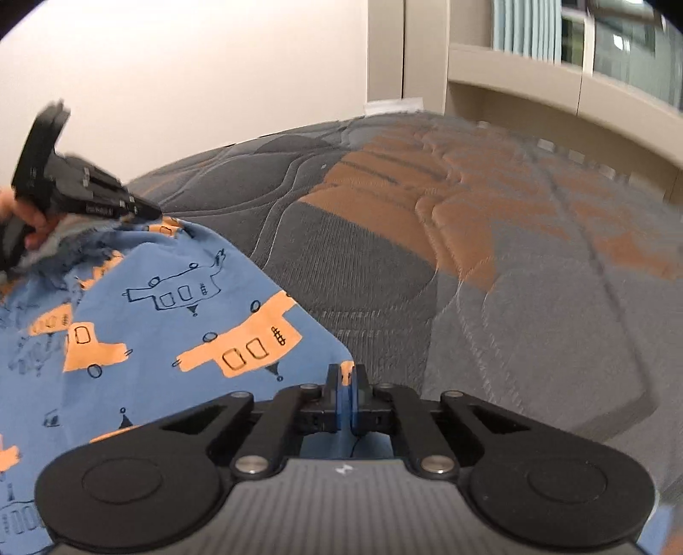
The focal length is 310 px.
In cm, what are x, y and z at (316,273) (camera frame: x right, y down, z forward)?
(-2.4, -1.9, 25.8)

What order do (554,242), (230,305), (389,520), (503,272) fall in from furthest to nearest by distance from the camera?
1. (554,242)
2. (503,272)
3. (230,305)
4. (389,520)

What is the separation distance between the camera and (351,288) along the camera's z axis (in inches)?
9.57

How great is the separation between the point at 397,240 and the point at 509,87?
4.669ft

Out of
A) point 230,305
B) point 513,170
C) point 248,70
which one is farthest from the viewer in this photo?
point 248,70

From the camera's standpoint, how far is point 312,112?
1.53 metres

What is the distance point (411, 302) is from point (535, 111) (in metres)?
1.79

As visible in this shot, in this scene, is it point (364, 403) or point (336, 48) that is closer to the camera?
point (364, 403)

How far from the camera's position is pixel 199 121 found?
46.55 inches

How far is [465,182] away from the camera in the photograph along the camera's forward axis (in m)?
0.42

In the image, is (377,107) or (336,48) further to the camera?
(336,48)

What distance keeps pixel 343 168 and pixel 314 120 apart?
1.38 metres

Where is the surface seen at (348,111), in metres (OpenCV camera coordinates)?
(0.019, -1.112, 1.664)

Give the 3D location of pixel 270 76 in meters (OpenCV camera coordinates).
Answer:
(-0.373, -1.098, 1.261)

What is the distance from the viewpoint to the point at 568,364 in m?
0.18

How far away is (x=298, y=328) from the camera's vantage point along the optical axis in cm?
20.0

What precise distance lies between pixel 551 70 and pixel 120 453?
1644 mm

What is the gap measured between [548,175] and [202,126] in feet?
4.58

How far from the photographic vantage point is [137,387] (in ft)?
0.51

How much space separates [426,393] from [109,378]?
0.19 metres

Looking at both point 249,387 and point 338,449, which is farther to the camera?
point 249,387

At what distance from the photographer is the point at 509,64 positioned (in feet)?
3.33

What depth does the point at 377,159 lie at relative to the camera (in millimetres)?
493
